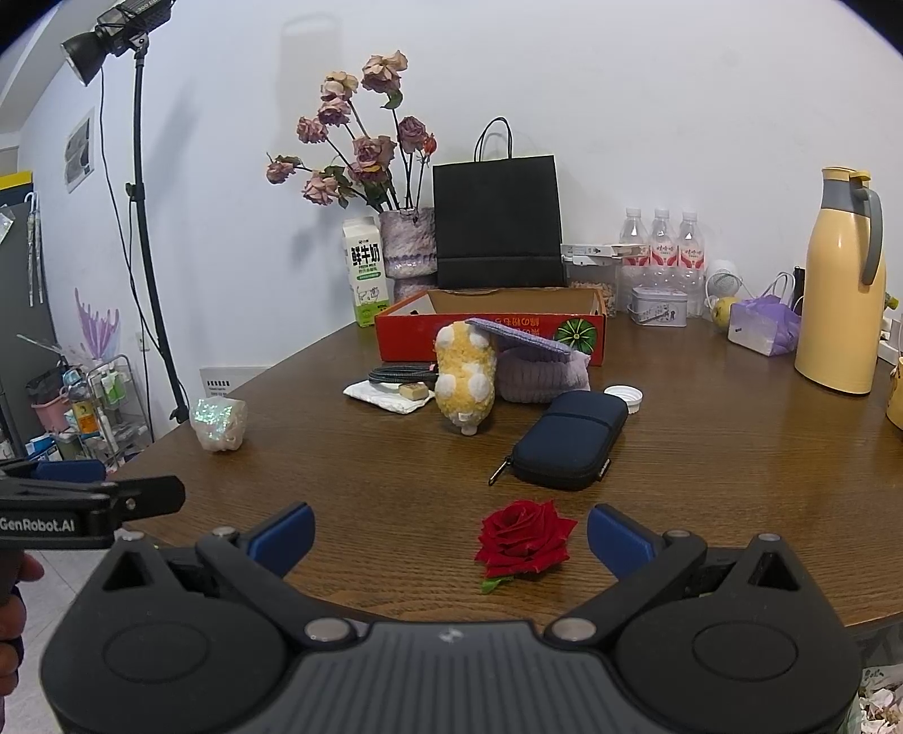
Query: With x set to the purple pouch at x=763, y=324's center column, would img[:, x:] contain the yellow plush toy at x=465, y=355's center?
Result: No.
Query: Suppose the yellow plush toy is rotated so it points at the purple pouch. Does it then point right or left in the camera's view?
Result: Right.
